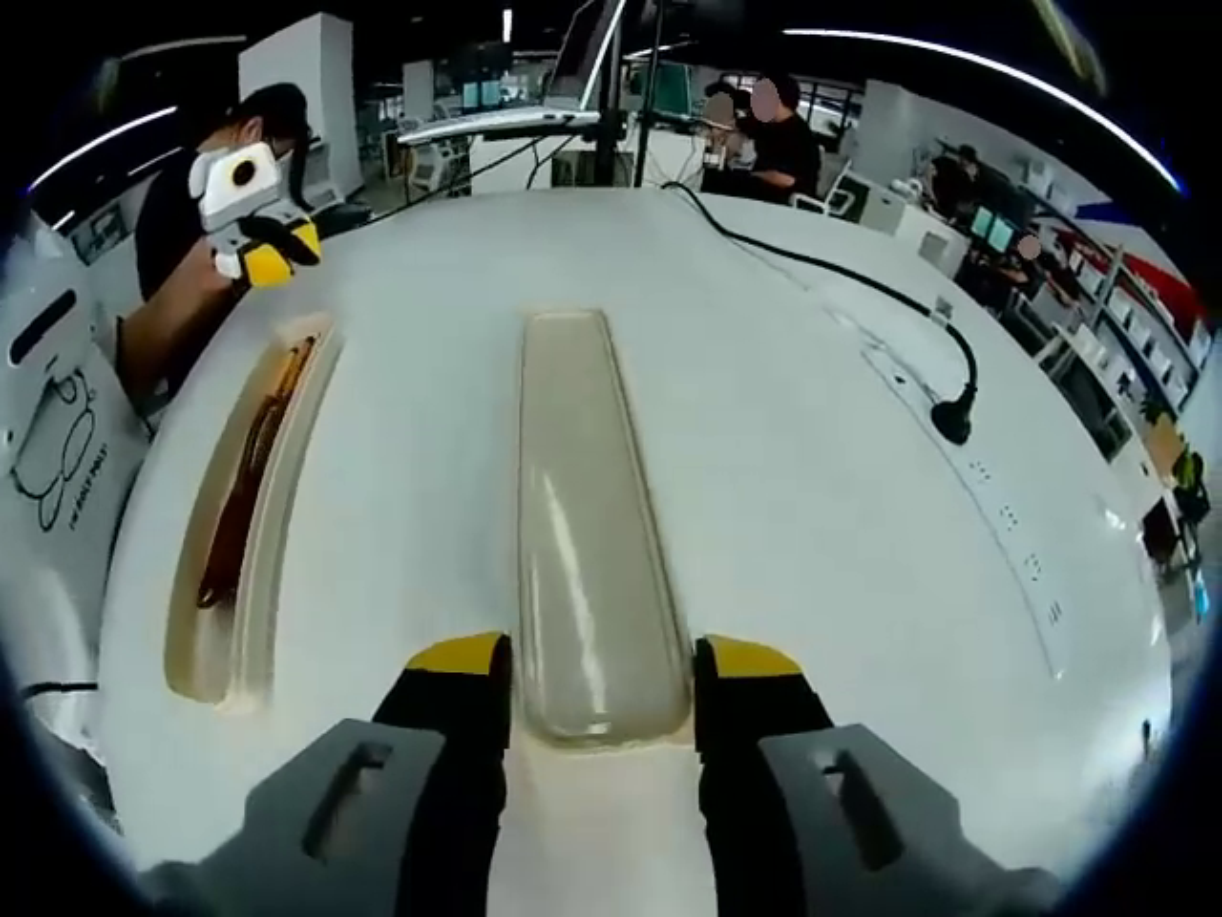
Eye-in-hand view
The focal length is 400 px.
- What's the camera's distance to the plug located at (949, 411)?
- I'd say 21.1 centimetres.
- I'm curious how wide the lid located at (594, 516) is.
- Looks like 5.1 centimetres.
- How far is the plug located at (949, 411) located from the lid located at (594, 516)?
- Roughly 26.7 centimetres.
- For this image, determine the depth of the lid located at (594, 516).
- Around 14.8 centimetres.
